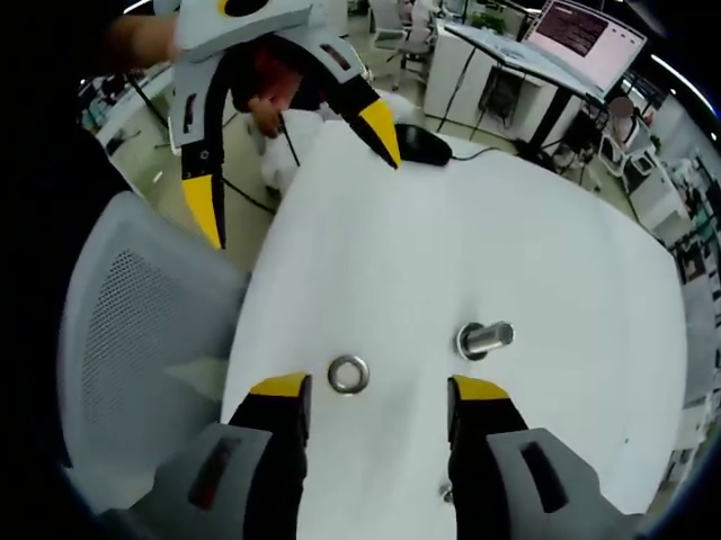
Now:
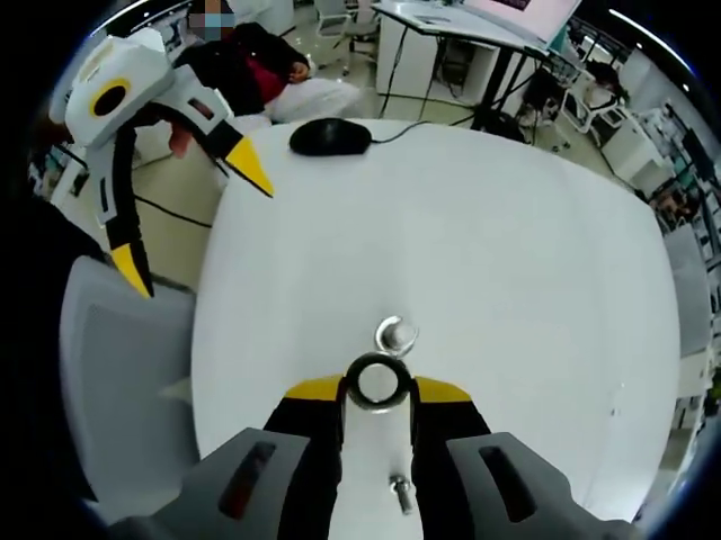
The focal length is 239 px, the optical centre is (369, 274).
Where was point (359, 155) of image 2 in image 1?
[440, 167]
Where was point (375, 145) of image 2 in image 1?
[454, 161]
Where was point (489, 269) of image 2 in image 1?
[546, 292]
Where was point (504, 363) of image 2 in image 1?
[550, 380]
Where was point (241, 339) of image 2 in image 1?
[303, 326]
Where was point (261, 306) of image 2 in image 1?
[332, 294]
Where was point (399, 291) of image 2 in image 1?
[473, 300]
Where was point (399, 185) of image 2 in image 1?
[474, 201]
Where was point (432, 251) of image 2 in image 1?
[501, 267]
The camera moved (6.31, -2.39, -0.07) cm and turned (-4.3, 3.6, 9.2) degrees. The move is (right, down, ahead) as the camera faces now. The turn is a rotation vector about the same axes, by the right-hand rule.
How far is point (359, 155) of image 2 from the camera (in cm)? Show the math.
Same point in image 1: (440, 167)
Lens distortion: too large to triangulate
Estimated depth ≈ 28.9 cm
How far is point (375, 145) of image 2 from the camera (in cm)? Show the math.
Same point in image 1: (454, 161)
Lens distortion: too large to triangulate
Estimated depth ≈ 29.6 cm
